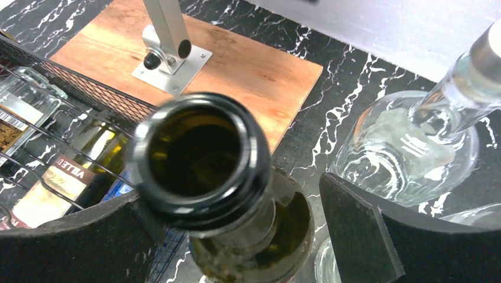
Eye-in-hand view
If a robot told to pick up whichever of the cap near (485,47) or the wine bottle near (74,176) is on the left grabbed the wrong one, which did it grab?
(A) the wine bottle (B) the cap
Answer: (B) the cap
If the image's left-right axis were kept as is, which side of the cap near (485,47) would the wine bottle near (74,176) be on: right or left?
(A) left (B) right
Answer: (A) left
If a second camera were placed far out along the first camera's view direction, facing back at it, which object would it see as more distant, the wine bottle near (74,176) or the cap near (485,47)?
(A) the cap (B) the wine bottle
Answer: (A) the cap
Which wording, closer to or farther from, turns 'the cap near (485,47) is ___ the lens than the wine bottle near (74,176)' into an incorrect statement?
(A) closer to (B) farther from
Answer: (B) farther from
